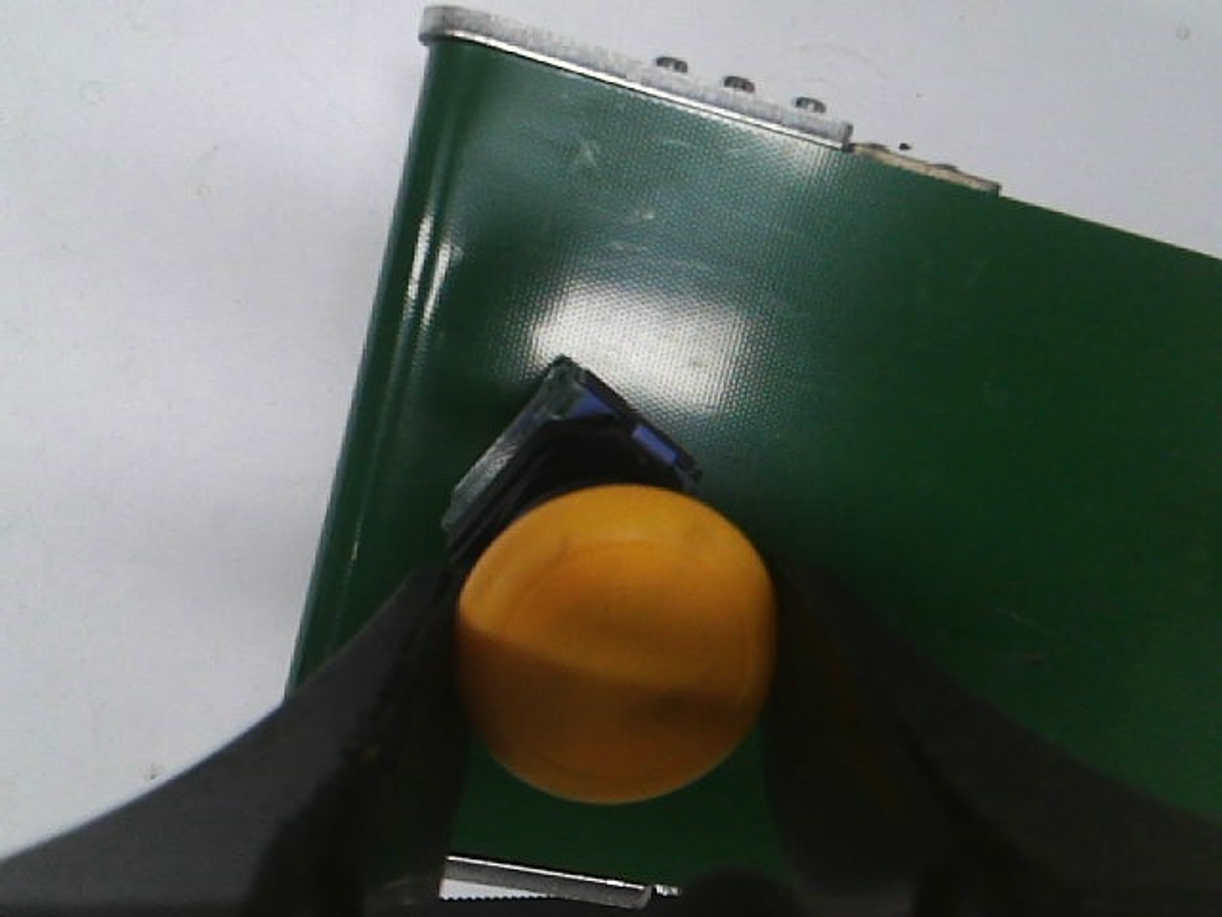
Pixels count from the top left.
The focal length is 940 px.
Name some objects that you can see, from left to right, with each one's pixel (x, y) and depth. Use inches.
1. black plastic part: [568, 455], 5.4 in
2. green metal box: [995, 419], 7.4 in

